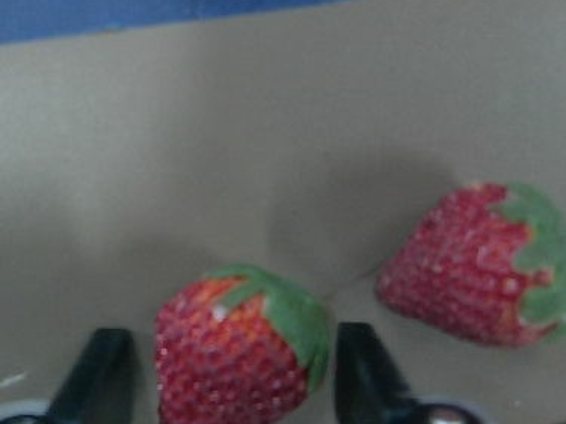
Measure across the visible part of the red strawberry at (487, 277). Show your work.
Actual span ≈ 3.2 cm
Edges: (463, 337), (525, 185)
Apparent span = √((525 − 463)² + (337 − 185)²) = 164 px
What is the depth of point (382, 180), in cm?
14.4
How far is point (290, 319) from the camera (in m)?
0.131
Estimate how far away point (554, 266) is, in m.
0.123
